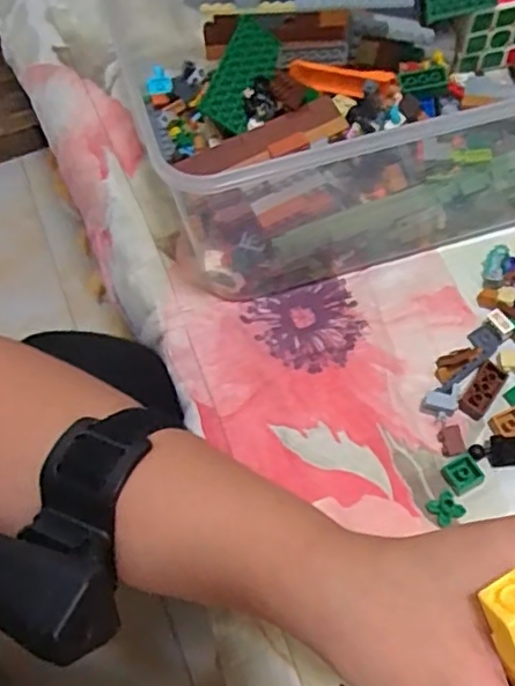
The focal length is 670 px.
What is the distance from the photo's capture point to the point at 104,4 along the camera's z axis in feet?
1.876

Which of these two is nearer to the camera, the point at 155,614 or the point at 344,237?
the point at 344,237

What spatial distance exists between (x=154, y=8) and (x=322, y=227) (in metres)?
0.291

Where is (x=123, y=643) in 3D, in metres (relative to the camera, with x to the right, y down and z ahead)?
(-0.155, 0.353, 0.793)

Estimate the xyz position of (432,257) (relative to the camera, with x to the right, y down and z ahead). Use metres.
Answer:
(0.114, -0.056, 0.426)

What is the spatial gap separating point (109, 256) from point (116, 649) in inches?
20.75

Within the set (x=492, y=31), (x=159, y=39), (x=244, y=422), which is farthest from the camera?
(x=159, y=39)

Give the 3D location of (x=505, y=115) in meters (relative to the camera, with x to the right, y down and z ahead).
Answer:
(0.172, -0.158, 0.450)

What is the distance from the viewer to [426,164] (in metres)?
0.407

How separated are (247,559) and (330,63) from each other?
0.337 meters

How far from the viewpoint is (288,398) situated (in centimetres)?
38.1

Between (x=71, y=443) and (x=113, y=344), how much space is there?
0.161 m

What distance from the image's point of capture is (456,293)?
0.410 m

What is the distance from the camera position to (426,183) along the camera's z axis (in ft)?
1.345

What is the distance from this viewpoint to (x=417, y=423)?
1.201 feet

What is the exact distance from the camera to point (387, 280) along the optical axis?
1.380ft

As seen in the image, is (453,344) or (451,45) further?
(451,45)

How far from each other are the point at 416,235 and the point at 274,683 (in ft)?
0.871

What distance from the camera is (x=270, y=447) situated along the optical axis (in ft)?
1.223

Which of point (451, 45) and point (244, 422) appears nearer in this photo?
point (244, 422)

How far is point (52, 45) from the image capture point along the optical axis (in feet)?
1.829

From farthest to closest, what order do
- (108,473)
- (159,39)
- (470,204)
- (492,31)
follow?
(159,39)
(492,31)
(470,204)
(108,473)

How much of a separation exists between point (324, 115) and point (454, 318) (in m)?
0.159
